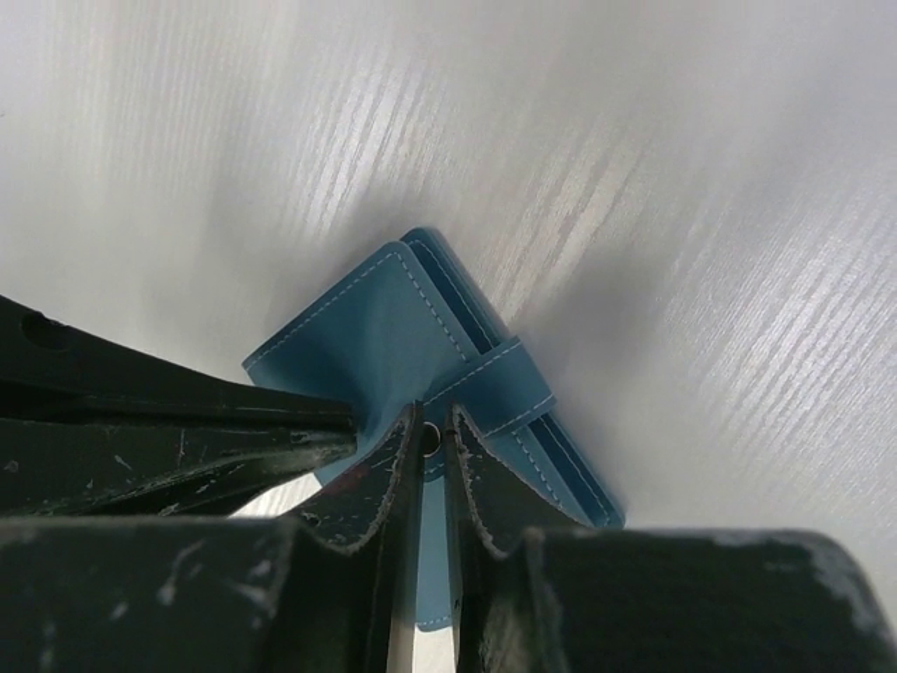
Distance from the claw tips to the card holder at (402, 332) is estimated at 0.025 m.
